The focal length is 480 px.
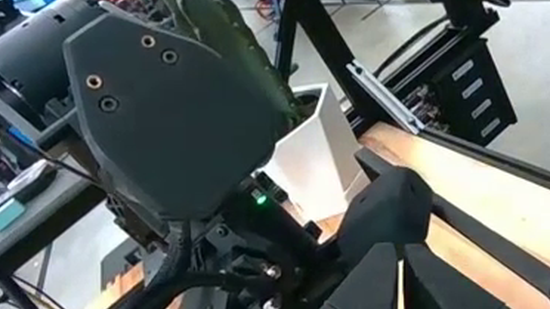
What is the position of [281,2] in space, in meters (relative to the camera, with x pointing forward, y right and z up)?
(0.679, 0.012, 0.210)

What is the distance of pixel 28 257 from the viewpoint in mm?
994

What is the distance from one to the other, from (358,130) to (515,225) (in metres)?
0.357

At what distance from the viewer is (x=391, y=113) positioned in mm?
701

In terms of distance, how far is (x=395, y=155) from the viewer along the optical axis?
2.171 ft

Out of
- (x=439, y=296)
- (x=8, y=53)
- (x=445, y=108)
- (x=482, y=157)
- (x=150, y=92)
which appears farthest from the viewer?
(x=445, y=108)

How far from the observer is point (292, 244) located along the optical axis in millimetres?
251

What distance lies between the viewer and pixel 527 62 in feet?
6.890

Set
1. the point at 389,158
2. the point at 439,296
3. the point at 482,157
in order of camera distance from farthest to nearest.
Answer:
the point at 389,158
the point at 482,157
the point at 439,296

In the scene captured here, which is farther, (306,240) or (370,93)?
(370,93)

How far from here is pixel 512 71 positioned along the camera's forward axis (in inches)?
83.25

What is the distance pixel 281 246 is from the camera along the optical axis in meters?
0.249

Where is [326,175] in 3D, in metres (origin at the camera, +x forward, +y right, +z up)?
(0.607, 0.066, -0.026)

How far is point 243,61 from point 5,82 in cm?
33.7

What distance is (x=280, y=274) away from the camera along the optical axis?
23.7cm

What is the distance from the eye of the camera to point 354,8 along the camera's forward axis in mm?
4423

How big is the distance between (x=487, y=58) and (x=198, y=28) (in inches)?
20.31

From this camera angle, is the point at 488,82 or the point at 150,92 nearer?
the point at 150,92

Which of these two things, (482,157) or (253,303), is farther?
(482,157)

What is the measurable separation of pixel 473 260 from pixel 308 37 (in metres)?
0.409

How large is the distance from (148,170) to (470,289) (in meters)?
0.133

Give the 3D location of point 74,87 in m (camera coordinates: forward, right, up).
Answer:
(0.182, -0.069, 0.023)
